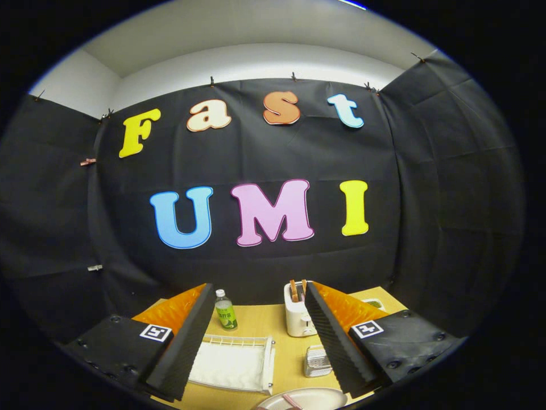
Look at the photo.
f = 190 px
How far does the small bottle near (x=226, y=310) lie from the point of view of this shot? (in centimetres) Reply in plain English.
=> That's 49.5 cm.
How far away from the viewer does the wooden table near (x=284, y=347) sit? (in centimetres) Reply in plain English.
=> Looks like 41.4 cm.
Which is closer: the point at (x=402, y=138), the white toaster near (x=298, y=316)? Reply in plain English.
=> It looks like the white toaster near (x=298, y=316) is nearer.
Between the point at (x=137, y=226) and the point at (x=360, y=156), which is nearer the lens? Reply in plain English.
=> The point at (x=137, y=226) is nearer.
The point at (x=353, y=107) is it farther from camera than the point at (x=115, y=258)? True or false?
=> true
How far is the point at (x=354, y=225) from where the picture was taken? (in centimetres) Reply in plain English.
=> Close to 83.4 cm.
